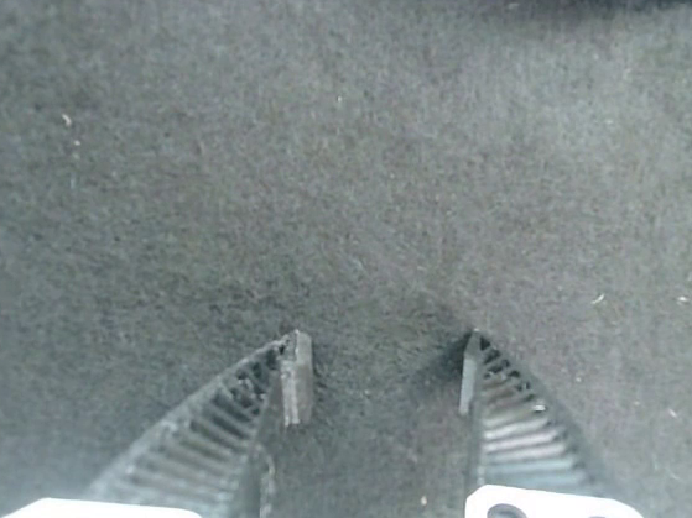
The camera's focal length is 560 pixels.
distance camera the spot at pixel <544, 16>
133 mm.
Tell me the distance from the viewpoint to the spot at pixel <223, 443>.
100 mm.
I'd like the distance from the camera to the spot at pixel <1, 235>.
128 mm.
